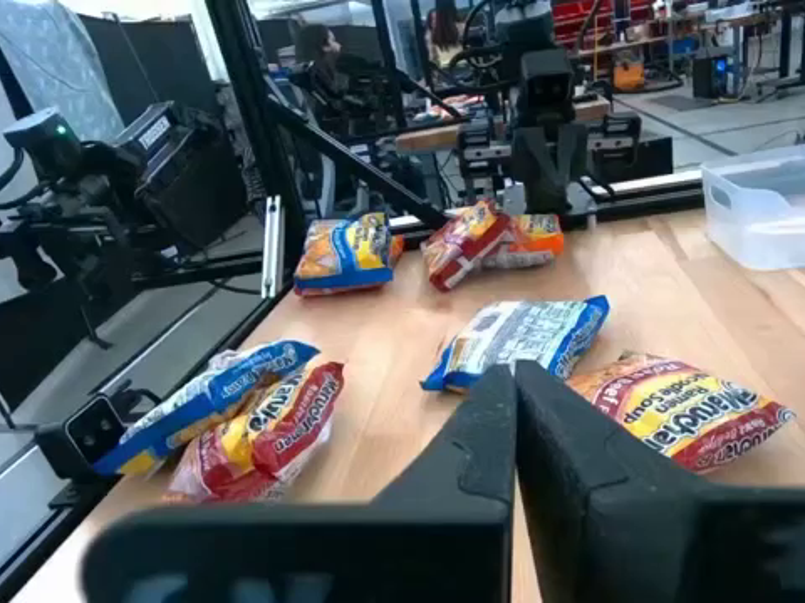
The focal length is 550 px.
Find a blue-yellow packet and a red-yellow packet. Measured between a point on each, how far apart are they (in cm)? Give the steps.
Blue-yellow packet: pixel (212, 396), depth: about 37.4 cm
Red-yellow packet: pixel (458, 245), depth: about 59.7 cm
Offset across the image: about 21.3 cm
Depth offset = 59.7 - 37.4 = 22.3 cm
Straight-line distance = sqrt(offset across the image^2 + depth offset^2) = sqrt(21.3^2 + 22.3^2) = 30.8 cm
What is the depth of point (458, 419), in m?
0.080
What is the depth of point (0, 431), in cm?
214.0
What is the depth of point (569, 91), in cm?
53.9
